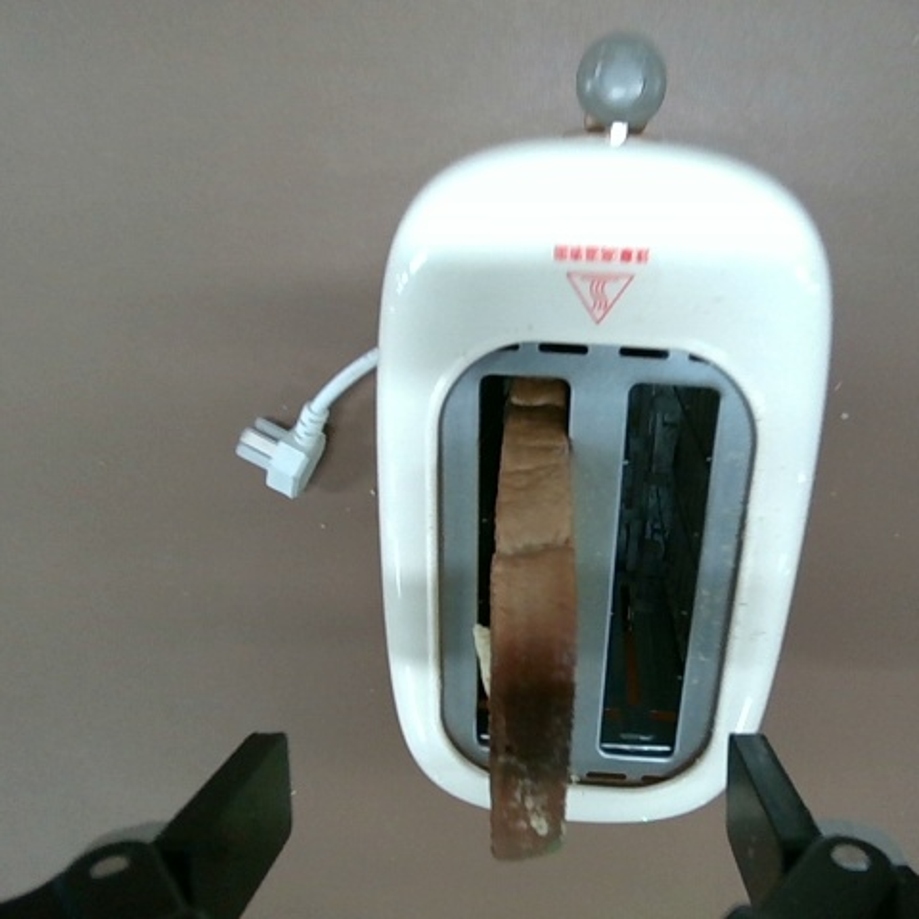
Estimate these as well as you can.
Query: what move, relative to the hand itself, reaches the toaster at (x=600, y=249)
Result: Right 2.1 centimeters, up 11.5 centimeters, forward 3.4 centimeters.
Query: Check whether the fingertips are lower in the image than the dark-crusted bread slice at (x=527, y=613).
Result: Yes.
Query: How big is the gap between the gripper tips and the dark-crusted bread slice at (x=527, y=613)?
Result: 3.1 centimeters.
